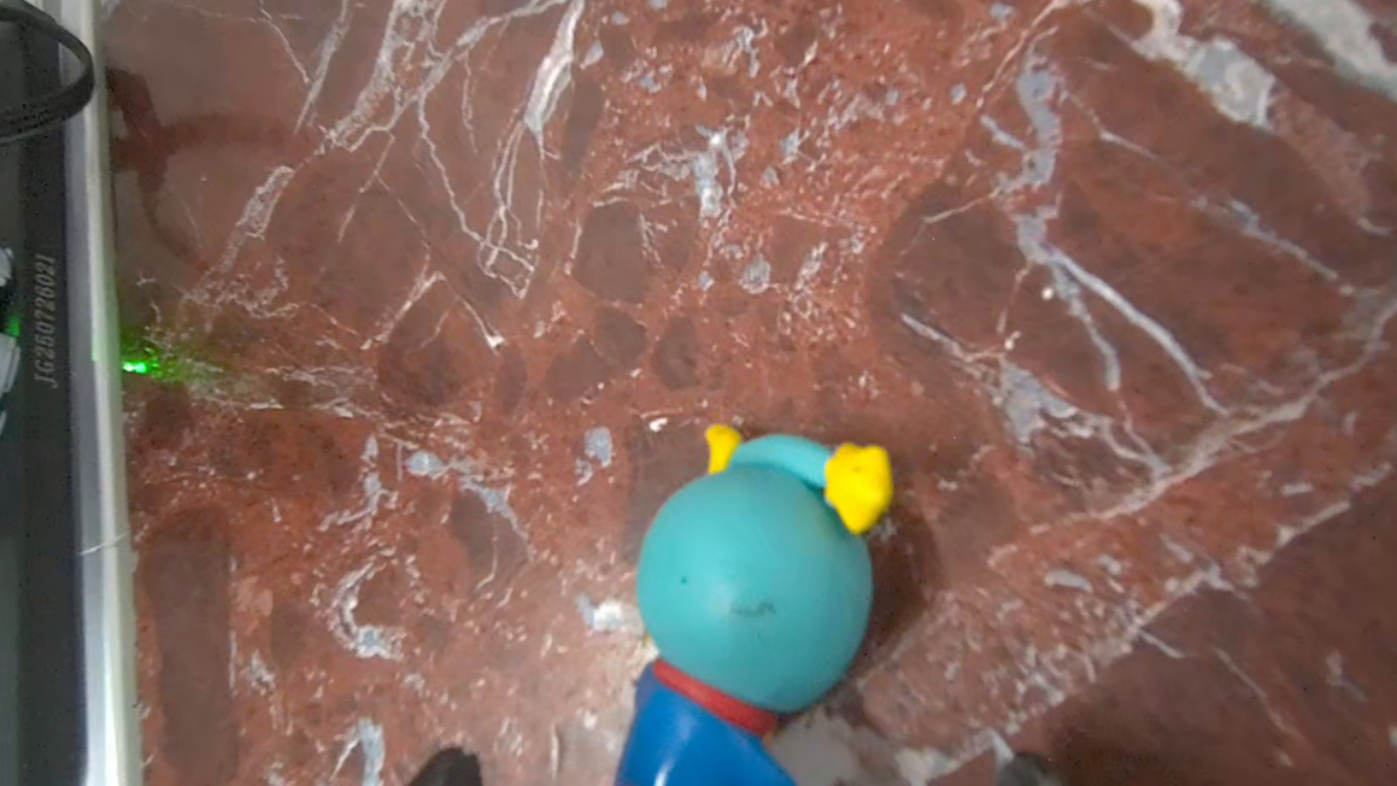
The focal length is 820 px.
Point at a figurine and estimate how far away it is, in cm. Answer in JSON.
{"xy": [758, 579], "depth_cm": 9.4}
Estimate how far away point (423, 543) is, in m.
0.14
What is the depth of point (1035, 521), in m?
0.11
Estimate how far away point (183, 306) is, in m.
0.18
